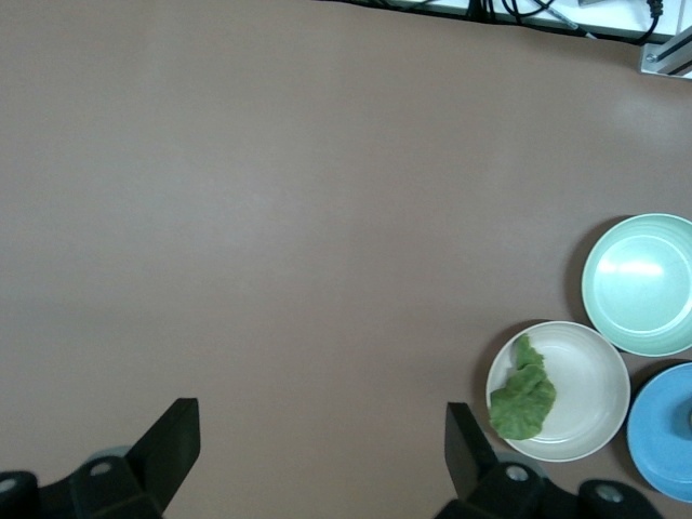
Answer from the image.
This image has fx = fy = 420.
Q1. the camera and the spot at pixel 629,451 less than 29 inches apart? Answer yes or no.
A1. Yes.

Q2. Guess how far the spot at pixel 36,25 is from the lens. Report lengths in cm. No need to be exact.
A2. 60 centimeters.

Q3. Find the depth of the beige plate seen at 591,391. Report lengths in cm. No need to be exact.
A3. 59 centimeters.

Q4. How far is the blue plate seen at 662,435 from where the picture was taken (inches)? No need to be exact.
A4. 23 inches.

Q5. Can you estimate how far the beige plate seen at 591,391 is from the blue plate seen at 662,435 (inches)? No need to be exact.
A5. 5 inches.

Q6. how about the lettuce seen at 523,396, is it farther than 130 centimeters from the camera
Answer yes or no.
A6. No.

